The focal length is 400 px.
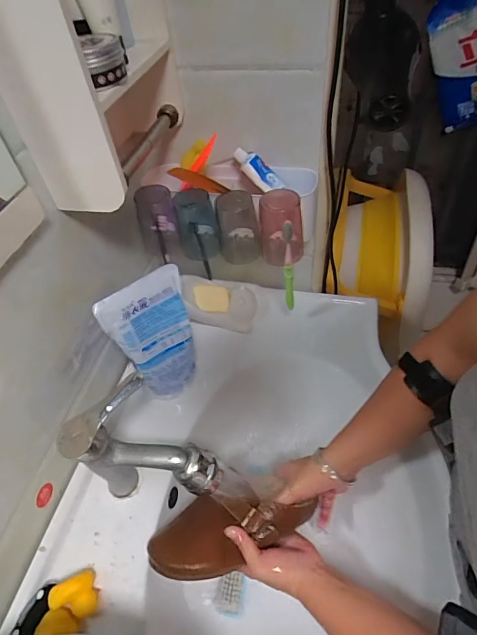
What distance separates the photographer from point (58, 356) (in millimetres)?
507

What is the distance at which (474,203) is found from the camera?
1302 mm

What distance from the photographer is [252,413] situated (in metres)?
0.70

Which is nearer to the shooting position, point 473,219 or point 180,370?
point 180,370

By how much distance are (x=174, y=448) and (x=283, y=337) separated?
0.32 metres

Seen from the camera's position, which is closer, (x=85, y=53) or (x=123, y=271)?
(x=85, y=53)

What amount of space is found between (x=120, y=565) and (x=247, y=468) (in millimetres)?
252

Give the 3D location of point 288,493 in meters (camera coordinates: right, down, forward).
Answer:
(0.064, 0.228, 0.521)

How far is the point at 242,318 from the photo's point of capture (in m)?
0.71

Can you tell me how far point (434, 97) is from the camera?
1.11m

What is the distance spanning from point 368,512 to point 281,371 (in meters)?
0.24

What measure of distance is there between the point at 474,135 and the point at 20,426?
1.37 metres

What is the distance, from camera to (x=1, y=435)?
1.428ft

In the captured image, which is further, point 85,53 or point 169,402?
point 169,402

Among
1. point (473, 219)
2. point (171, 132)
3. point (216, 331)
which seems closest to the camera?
point (171, 132)

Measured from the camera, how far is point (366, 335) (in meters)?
0.70

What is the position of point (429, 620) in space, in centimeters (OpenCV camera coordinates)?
(20.4, 32.4, 43.7)

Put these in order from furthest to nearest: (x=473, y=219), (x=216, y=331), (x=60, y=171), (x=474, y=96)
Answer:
(x=473, y=219) → (x=474, y=96) → (x=216, y=331) → (x=60, y=171)

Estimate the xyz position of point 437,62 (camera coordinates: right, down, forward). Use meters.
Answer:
(0.467, -0.601, 0.923)

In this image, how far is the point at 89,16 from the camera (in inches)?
16.43

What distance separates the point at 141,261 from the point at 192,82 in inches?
12.25

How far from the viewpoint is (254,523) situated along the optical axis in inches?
19.40

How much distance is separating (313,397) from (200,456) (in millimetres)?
273
